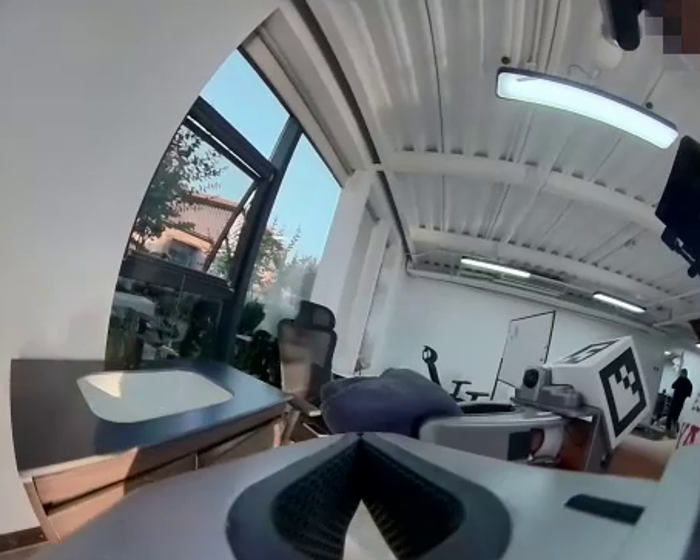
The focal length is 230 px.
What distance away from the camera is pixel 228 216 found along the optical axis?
55.55 inches

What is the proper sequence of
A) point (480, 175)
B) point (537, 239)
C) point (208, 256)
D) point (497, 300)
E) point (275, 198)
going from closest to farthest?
point (208, 256) → point (275, 198) → point (480, 175) → point (537, 239) → point (497, 300)

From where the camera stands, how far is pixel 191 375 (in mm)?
739

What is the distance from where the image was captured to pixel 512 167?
189.6 centimetres

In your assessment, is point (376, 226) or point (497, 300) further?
point (497, 300)

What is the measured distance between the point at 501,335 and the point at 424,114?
3664 mm

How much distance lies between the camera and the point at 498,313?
12.323 feet

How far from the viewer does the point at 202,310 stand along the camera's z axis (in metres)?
1.370

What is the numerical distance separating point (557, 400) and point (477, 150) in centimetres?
252.5

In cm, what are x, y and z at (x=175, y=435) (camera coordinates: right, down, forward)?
(-39.6, 32.7, 37.4)

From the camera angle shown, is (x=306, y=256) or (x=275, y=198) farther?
(x=306, y=256)

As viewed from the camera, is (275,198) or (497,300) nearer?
(275,198)

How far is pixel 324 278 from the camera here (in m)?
2.238

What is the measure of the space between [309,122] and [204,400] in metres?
1.949

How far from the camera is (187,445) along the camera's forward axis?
39.5 cm

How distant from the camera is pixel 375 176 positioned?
8.268 ft

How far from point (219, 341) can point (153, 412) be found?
1.025 meters

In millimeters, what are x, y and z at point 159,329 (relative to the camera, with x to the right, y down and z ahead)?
(-1126, 250, 1139)

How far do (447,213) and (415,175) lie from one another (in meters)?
0.896

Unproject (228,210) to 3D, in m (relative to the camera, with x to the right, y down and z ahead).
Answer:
(-0.765, -0.459, 1.404)

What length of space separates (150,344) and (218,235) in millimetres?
778

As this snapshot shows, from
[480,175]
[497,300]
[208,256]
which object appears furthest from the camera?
[497,300]

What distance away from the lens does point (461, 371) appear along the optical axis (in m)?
3.707
